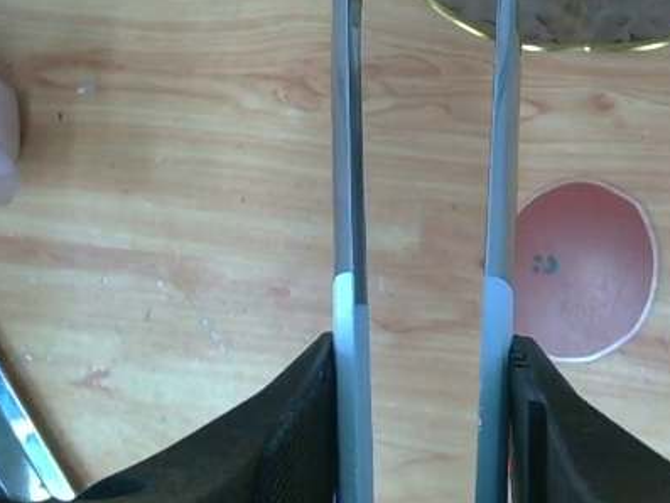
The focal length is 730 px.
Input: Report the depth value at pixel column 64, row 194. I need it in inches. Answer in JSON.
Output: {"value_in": 15.7}
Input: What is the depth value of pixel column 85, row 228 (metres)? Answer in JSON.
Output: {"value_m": 0.398}
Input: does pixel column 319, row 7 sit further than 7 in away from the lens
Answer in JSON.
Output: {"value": true}
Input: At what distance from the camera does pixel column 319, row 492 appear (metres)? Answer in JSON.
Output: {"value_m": 0.115}
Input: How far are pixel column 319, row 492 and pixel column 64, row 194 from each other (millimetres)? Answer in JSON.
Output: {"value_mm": 322}
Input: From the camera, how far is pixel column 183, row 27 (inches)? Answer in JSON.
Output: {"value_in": 15.0}
